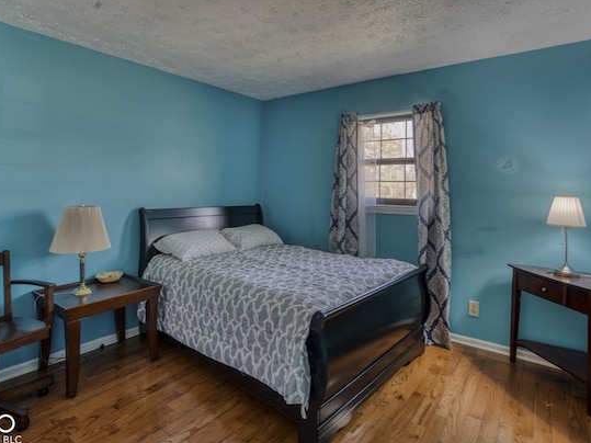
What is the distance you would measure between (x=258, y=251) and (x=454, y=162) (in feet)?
6.52

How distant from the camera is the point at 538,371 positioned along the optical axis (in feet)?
8.40

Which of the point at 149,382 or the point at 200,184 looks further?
the point at 200,184

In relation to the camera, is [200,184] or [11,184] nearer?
[11,184]

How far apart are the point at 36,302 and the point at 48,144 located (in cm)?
116

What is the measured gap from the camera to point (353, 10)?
7.01 ft

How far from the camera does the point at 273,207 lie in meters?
4.36

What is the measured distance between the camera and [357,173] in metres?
3.48

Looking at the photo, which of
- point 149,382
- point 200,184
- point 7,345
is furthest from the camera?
point 200,184

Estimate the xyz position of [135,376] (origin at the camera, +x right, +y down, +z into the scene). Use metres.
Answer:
(-1.16, 1.12, 2.52)

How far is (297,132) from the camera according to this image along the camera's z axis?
4080 mm

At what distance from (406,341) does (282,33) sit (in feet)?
7.99

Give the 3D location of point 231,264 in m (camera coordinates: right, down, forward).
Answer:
(-0.51, 0.35, 2.81)

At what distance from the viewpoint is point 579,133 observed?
2.47 meters

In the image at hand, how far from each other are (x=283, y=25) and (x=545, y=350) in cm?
297

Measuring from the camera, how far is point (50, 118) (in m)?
2.64

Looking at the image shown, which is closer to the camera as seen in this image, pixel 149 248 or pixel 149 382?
pixel 149 382

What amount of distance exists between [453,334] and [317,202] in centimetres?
192

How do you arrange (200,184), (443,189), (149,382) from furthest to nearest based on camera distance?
(200,184) > (443,189) > (149,382)

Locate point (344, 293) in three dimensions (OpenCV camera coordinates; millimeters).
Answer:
(307, 444, 2119)

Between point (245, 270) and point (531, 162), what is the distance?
7.83ft

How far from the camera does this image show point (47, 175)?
8.65ft

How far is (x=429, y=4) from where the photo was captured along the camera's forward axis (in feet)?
6.74
